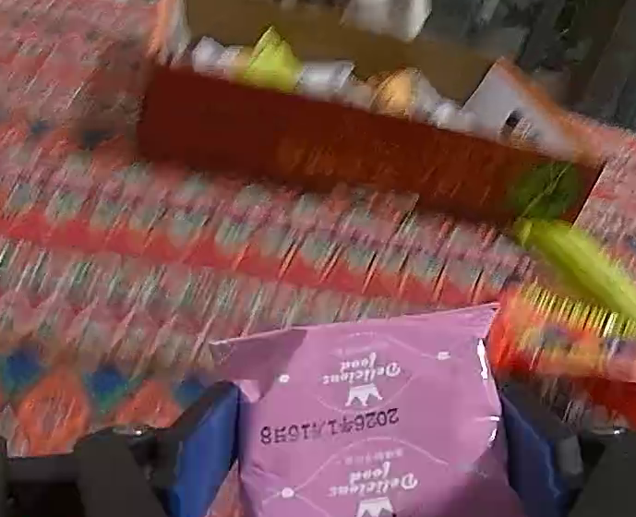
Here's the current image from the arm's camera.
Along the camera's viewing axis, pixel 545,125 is 54 cm out.
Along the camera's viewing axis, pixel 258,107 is 40 cm out.
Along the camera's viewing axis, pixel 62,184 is 36 cm out.
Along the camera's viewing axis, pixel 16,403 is 23 cm out.
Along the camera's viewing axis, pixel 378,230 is 42 cm out.
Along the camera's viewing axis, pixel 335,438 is 13 cm out.
